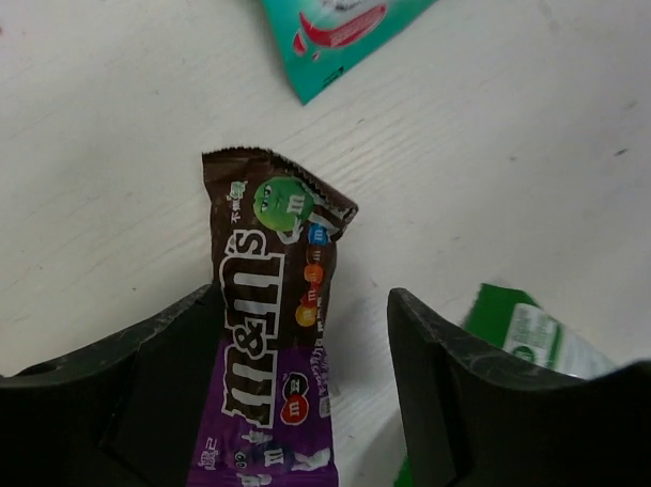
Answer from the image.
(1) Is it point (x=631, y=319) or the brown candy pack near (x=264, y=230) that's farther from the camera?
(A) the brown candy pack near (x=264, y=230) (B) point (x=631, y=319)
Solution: B
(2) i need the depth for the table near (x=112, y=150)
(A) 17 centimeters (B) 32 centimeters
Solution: A
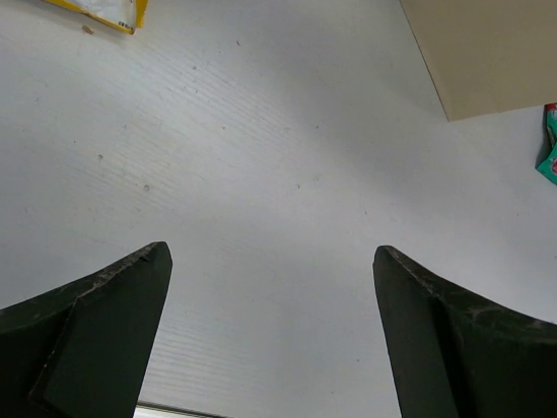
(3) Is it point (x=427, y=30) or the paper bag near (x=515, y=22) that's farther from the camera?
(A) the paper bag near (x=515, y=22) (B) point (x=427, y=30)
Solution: B
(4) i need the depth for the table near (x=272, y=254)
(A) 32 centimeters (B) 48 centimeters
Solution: A
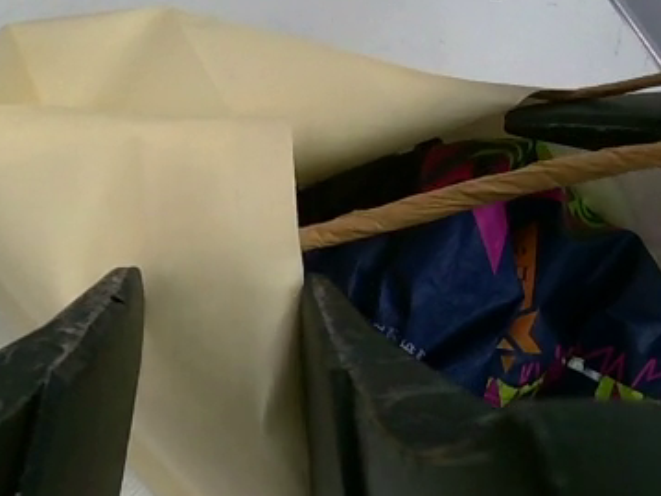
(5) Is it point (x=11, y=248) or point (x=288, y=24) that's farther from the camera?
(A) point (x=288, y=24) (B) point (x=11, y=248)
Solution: A
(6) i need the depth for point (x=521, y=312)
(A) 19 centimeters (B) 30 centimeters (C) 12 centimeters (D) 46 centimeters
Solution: A
